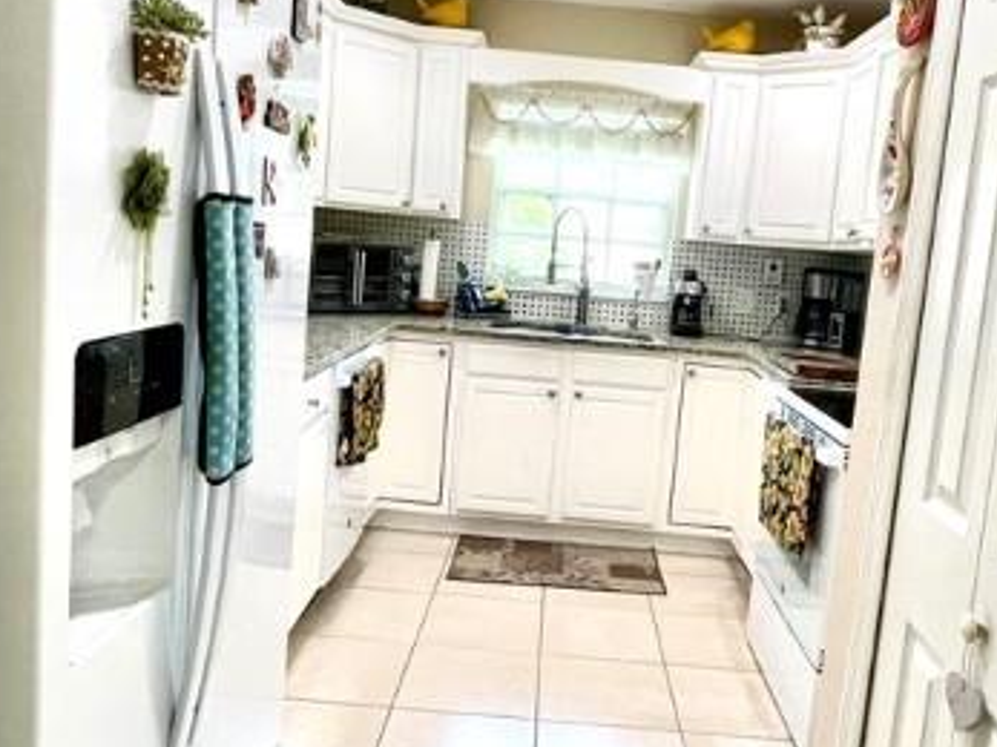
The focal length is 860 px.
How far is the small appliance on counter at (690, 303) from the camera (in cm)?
446.9
